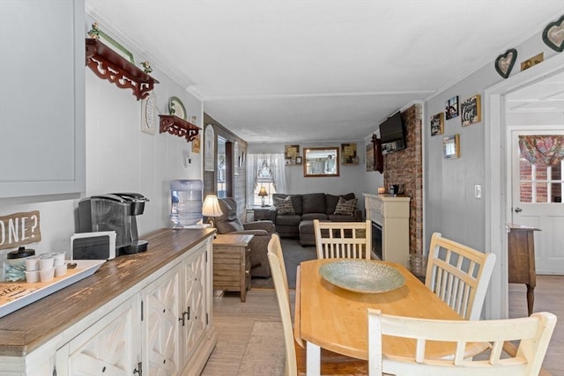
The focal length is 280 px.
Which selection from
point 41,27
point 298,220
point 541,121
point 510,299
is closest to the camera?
point 41,27

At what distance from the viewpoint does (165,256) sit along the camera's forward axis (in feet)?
4.86

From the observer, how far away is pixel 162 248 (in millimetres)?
1661

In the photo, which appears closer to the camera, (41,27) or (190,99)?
(41,27)

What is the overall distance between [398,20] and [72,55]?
1.77 metres

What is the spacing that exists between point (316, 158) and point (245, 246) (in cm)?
451

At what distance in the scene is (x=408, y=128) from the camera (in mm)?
3990

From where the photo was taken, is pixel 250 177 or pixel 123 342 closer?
pixel 123 342

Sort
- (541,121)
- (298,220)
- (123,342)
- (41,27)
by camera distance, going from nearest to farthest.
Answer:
(41,27), (123,342), (541,121), (298,220)

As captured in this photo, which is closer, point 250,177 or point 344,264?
point 344,264

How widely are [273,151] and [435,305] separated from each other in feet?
20.6

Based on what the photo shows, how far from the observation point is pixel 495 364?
0.66 metres

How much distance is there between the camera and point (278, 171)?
7.25 meters

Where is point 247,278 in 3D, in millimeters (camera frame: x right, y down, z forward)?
(-407, 1061, 3320)

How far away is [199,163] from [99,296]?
2.52 m

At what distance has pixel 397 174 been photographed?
4.52 metres

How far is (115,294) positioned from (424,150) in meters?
3.72

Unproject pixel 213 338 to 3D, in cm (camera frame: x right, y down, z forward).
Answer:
(-54, 119, 224)

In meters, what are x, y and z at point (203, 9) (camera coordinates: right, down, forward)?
(-0.46, -1.03, 1.64)

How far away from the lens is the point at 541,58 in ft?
6.25

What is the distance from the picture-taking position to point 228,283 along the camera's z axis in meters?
3.15

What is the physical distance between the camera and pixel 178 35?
195 cm

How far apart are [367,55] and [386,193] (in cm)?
313
